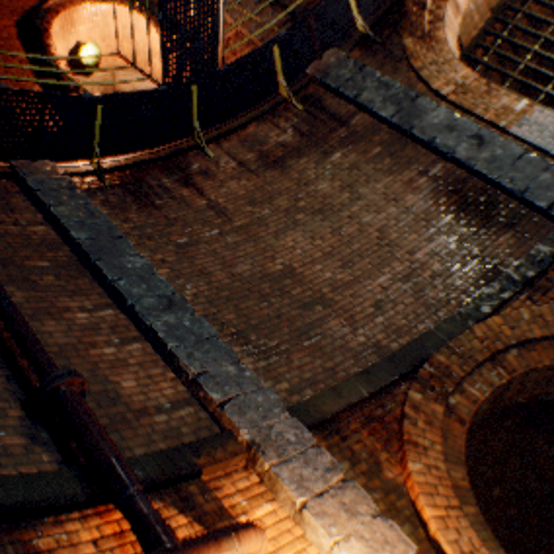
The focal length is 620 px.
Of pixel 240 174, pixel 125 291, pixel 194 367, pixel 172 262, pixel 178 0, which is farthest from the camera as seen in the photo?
pixel 240 174

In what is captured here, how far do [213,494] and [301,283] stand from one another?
3.50 meters

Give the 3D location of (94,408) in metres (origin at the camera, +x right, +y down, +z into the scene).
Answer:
(-1.54, 1.09, 5.10)

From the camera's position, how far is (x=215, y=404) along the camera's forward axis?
567cm

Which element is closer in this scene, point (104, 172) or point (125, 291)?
point (125, 291)

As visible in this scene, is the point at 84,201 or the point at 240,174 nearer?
the point at 84,201

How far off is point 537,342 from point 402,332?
60.3 inches

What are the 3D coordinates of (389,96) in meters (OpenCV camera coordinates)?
(1.73, -2.87, 10.07)

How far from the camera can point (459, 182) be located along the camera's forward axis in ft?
30.2

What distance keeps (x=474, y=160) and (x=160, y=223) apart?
14.8ft

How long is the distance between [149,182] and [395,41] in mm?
4998

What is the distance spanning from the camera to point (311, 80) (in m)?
10.8

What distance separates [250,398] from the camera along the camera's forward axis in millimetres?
5885

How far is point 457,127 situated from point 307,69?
9.46ft

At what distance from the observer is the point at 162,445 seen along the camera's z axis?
5149mm

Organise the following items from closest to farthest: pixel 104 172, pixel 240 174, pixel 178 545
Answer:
pixel 178 545 < pixel 104 172 < pixel 240 174

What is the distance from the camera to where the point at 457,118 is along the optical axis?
31.5 ft

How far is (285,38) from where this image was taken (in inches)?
396

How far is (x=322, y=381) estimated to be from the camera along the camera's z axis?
22.2 ft

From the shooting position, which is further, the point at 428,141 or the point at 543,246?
the point at 428,141

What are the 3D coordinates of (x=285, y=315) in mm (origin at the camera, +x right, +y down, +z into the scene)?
(70, 443, 7459)

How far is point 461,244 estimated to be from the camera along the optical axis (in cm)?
858

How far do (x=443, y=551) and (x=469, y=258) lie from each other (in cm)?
410
